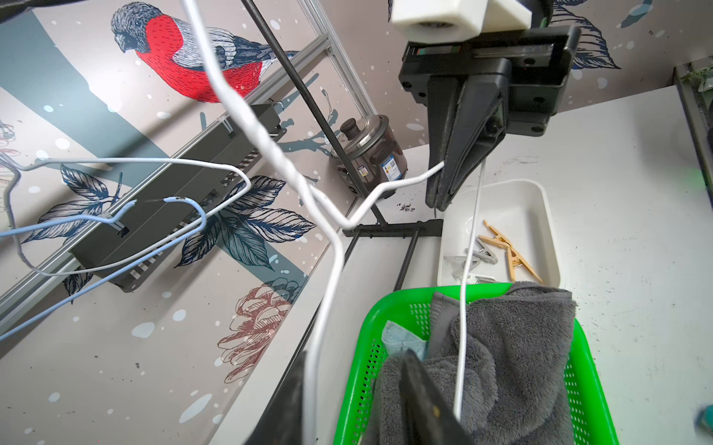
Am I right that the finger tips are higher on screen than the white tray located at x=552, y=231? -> no
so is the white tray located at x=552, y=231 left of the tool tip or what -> no
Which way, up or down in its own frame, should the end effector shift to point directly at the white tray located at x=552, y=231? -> down
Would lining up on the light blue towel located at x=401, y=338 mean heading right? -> yes
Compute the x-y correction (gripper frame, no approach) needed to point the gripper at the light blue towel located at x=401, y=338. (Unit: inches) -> 2.8 in to the right, 9.7 in down
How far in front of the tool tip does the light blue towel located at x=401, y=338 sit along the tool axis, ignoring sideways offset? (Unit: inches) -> approximately 8.1 in
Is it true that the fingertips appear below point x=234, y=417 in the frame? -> no
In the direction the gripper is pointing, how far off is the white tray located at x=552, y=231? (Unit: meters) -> approximately 0.252 m
